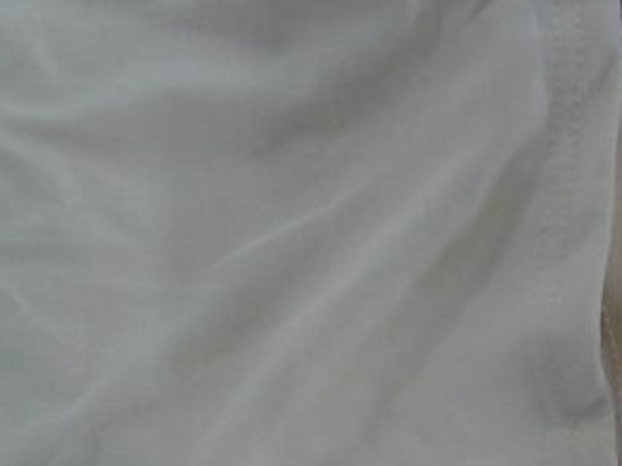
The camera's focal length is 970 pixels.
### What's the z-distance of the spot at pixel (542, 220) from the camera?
0.268 m

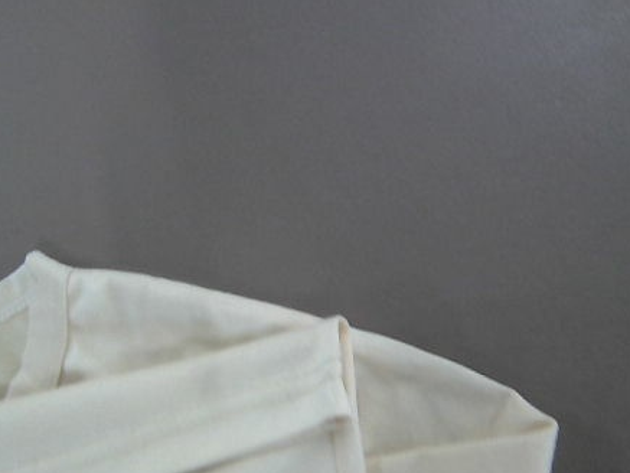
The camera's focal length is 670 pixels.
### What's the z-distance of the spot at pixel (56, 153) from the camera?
0.286 m

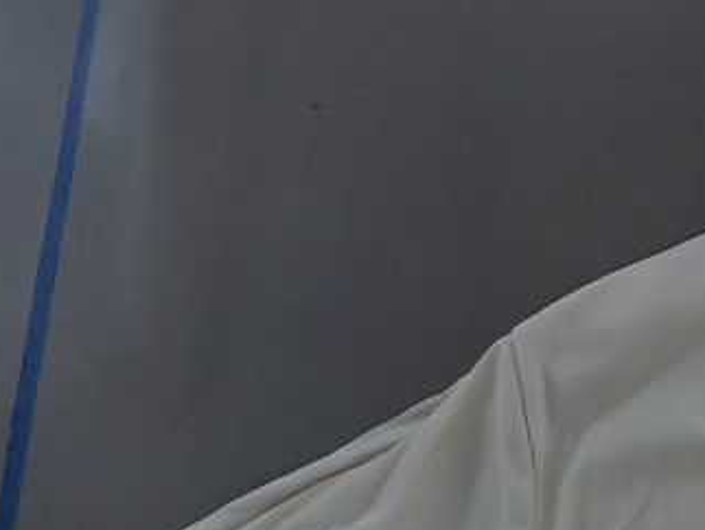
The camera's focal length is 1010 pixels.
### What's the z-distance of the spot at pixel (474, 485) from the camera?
0.317 m

